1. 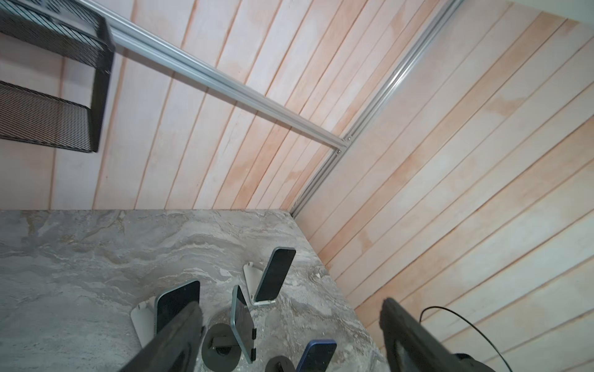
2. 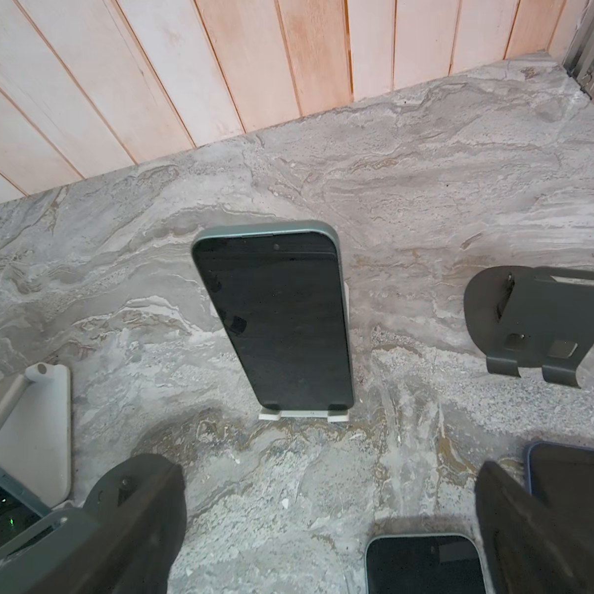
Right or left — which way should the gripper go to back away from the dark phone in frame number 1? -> right
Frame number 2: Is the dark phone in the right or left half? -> right
